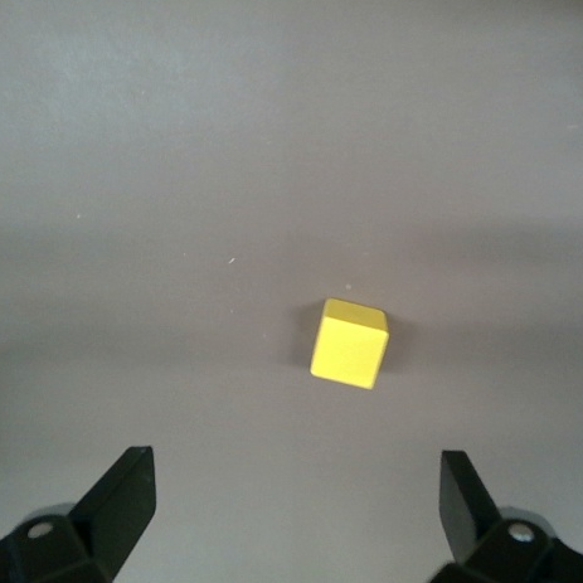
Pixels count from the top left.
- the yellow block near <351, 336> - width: 0.050 m.
